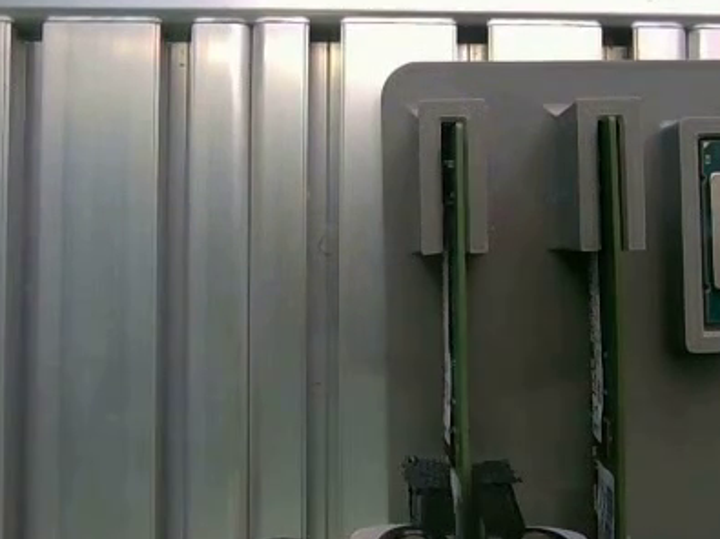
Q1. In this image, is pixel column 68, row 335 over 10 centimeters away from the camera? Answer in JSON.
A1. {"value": true}

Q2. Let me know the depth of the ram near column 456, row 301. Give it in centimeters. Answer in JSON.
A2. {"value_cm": 16.3}

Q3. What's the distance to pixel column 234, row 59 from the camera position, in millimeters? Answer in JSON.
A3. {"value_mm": 195}

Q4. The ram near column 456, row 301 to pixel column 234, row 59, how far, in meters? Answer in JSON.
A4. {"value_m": 0.091}

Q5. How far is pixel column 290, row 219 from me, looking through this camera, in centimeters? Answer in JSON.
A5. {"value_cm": 19.6}

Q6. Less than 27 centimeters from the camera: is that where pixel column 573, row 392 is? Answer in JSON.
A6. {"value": true}

